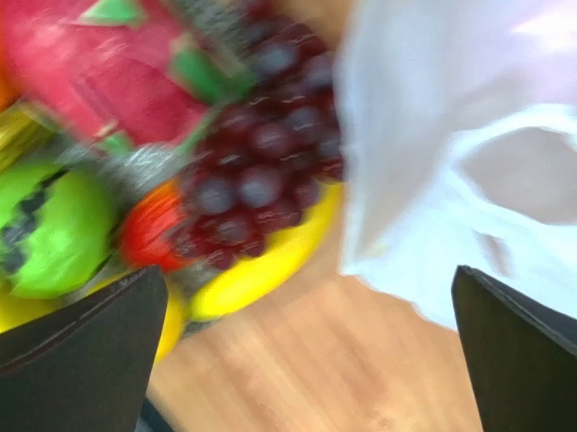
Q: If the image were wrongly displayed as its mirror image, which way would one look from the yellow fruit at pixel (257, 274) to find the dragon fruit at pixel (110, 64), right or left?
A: right
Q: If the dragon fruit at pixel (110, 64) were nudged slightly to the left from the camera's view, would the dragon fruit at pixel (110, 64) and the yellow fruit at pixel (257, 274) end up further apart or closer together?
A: further apart
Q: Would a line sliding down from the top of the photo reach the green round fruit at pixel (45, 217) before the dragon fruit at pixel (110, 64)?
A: no
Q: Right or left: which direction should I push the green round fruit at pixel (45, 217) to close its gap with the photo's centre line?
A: right
